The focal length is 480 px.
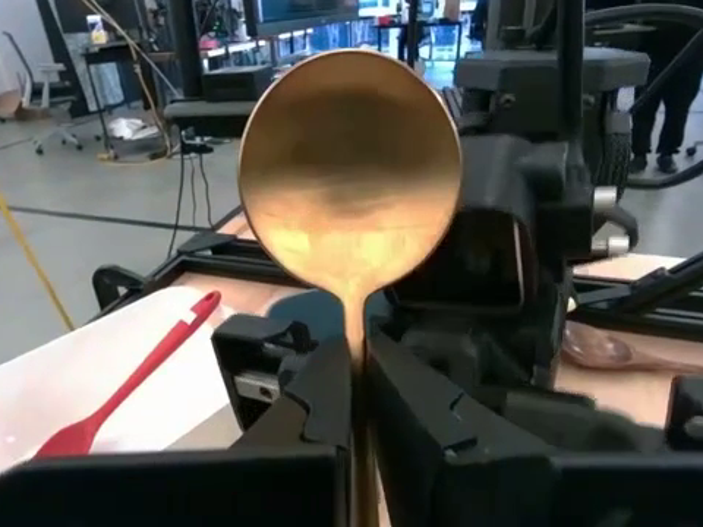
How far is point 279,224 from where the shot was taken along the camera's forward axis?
0.345 feet

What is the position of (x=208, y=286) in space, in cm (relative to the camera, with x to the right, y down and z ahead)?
(-17.6, 2.8, 56.9)

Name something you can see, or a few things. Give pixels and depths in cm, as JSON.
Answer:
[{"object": "gold spoon", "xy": [350, 167], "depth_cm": 10.7}]

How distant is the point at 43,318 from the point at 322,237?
2.33 meters

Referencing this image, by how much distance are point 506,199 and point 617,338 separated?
40.7 cm

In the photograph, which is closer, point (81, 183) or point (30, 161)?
point (81, 183)

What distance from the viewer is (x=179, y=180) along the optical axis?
11.660 feet

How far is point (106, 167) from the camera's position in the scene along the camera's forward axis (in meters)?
3.94

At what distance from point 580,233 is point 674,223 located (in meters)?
3.10

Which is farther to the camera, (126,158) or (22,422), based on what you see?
(126,158)

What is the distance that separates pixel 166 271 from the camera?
0.57 metres

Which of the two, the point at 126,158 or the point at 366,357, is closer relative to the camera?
the point at 366,357

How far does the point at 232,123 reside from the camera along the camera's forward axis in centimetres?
88.3

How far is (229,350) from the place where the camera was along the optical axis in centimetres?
18.6

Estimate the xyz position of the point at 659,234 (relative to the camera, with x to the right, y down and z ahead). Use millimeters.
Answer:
(1620, -150, 2632)

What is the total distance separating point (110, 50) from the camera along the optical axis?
3895 millimetres

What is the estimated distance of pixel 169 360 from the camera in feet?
1.43

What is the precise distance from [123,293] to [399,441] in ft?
1.78
